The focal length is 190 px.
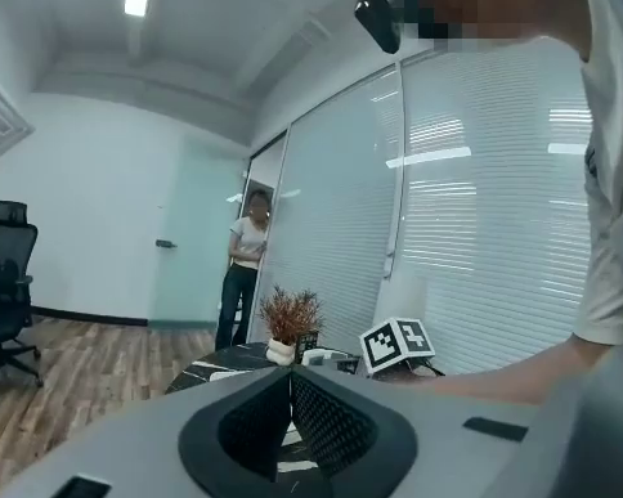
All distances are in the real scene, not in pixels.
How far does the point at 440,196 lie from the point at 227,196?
2.269 metres

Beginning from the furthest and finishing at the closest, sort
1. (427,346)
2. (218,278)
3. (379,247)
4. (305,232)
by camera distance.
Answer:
1. (218,278)
2. (305,232)
3. (379,247)
4. (427,346)

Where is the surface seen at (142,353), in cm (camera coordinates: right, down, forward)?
(-150.8, 90.5, 120.7)

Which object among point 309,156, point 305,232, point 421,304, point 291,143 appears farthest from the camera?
point 291,143

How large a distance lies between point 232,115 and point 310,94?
52.31 inches

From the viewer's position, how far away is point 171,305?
73.68 inches

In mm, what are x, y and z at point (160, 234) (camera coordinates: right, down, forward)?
(-1664, -200, 1802)

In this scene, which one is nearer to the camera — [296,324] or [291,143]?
[296,324]

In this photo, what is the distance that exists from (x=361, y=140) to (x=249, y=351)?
1234mm

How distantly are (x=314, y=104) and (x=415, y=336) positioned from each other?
1.856 meters

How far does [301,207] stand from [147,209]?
1.743 m

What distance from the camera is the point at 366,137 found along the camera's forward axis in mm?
1069

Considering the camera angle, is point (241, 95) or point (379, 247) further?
point (241, 95)

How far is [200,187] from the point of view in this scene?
2.081 meters

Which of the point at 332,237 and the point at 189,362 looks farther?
the point at 189,362

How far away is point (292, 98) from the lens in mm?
1888

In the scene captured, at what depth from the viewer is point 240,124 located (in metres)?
2.402

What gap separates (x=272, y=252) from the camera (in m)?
1.554

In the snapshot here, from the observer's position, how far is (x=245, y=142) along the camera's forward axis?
96.57 inches

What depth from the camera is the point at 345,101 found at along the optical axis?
1.261m

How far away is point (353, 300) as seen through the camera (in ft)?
3.036

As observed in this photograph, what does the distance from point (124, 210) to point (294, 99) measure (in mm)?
2171

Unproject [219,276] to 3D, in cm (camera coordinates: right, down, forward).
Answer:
(-114.7, 32.3, 224.4)
